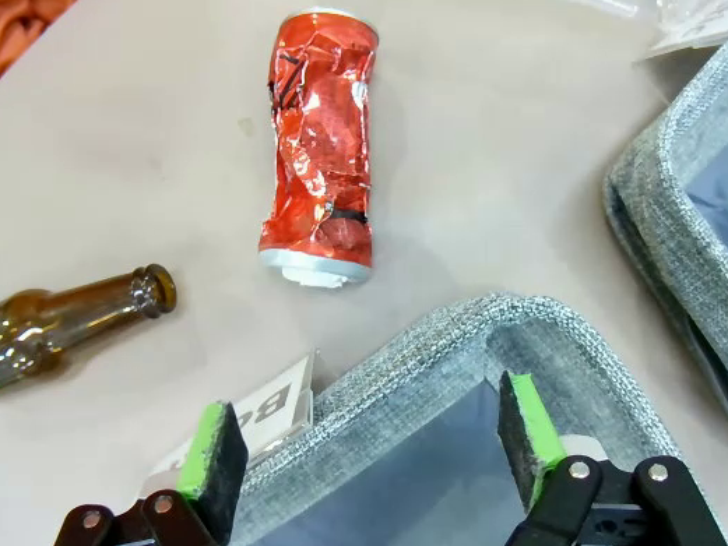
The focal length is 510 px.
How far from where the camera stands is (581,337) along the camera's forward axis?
160mm

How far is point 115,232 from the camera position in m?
0.273

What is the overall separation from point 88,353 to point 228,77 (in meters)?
0.184

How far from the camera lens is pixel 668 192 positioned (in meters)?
0.159

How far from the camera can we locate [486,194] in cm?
25.0

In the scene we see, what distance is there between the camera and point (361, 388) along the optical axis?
0.176 m

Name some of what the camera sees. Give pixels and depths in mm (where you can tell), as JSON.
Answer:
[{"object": "shiny red crushed can", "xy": [320, 152], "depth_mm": 219}, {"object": "brown glass bottle", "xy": [37, 338]}]

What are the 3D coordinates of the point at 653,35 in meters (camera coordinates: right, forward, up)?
(0.174, 0.246, 0.141)

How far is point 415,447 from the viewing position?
239 millimetres

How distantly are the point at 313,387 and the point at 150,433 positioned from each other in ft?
0.331

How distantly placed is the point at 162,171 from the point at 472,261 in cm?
18.0

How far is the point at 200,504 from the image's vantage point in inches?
3.86

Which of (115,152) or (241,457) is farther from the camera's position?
(115,152)

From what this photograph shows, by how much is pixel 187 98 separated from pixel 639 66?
0.870ft

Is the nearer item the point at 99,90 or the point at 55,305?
the point at 55,305

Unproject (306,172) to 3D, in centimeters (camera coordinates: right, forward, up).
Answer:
(-2.5, 21.8, 4.4)

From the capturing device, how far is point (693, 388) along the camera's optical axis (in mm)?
226

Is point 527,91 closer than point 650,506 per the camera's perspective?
No
